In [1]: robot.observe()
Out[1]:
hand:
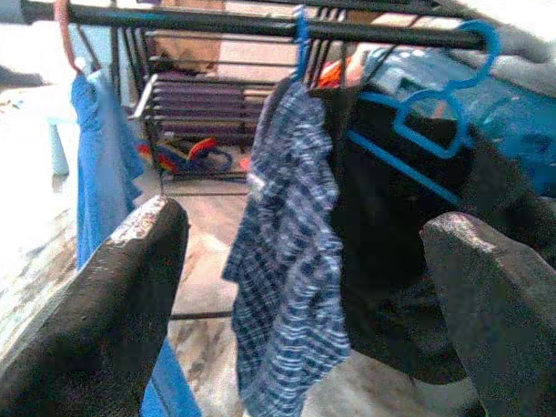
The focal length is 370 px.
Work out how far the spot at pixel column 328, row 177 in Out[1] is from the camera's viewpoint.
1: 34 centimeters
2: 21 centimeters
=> 1
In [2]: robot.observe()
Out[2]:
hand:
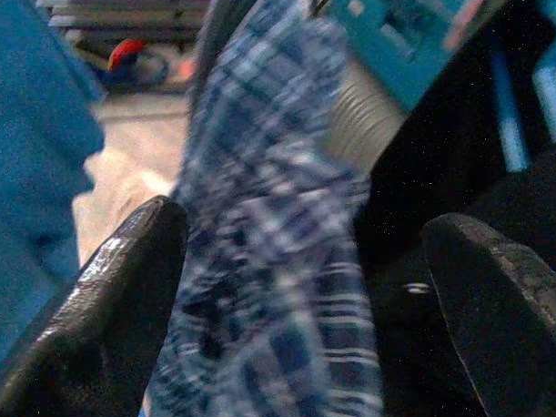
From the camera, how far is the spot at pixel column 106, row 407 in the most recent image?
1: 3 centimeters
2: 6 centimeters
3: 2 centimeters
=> 2
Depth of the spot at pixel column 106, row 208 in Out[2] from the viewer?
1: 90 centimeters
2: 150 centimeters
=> 1
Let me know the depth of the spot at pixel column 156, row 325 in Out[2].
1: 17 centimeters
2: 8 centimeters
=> 2
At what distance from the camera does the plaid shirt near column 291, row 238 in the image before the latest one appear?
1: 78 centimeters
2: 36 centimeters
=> 2
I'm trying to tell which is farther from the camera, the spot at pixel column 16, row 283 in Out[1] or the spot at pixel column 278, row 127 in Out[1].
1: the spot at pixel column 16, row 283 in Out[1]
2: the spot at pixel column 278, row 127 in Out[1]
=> 1
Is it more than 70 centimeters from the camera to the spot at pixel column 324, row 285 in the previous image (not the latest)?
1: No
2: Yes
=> 1
